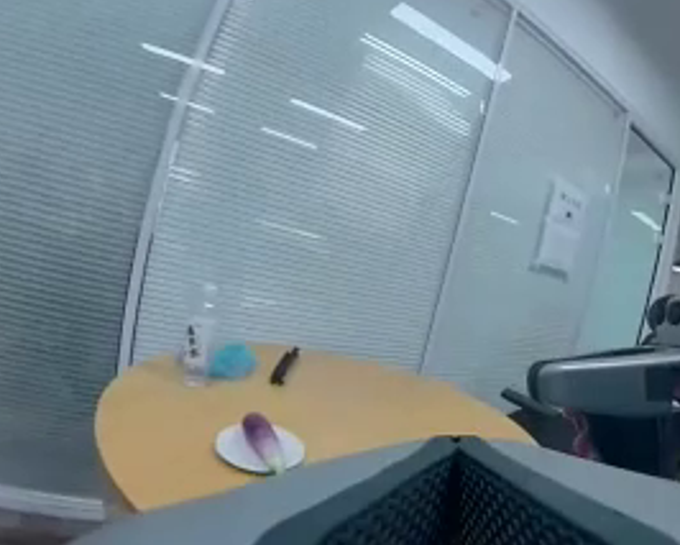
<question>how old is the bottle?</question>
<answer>Can't tell the bottle's age from a photo.</answer>
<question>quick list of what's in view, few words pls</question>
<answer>table, eggplant on plate, bottle, blue item, dark thin object, glass wall, paper sign</answer>
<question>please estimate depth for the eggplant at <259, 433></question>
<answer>68 centimeters</answer>
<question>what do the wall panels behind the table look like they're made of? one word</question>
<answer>Glass</answer>
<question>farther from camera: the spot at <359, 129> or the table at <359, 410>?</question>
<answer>The spot at <359, 129></answer>
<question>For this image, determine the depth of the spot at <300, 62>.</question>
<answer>122 centimeters</answer>
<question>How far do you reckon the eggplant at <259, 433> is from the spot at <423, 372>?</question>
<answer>105 centimeters</answer>
